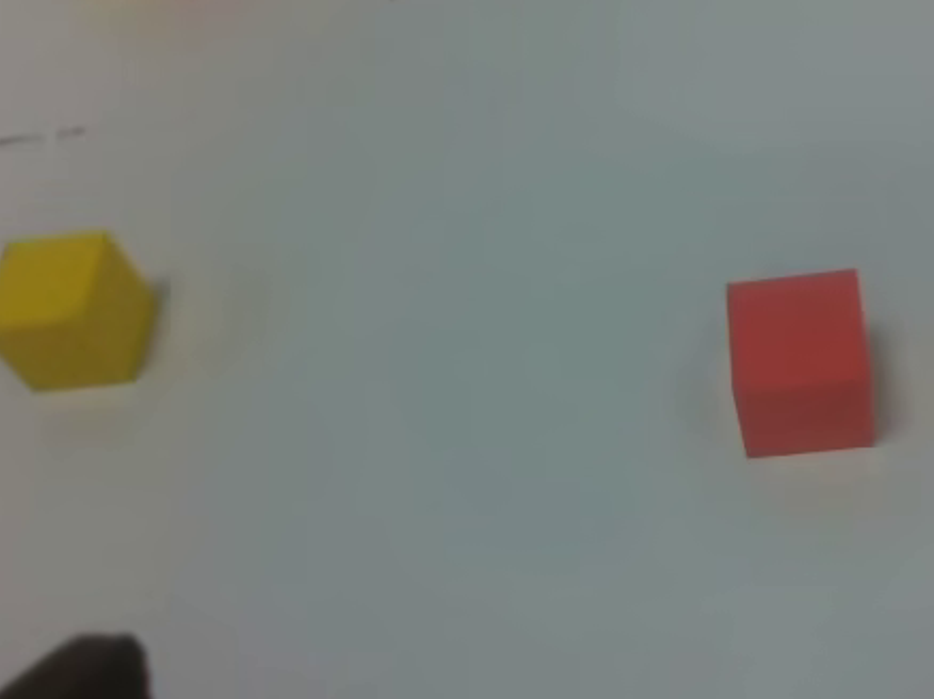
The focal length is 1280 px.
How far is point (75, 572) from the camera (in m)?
0.37
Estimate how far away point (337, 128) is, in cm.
48.2
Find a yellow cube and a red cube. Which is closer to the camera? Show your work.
Yellow cube: at (71, 314), depth ≈ 39.5 cm
Red cube: at (798, 361), depth ≈ 33.9 cm
Comparison: 33.9 < 39.5
Answer: red cube
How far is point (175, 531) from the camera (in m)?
0.38
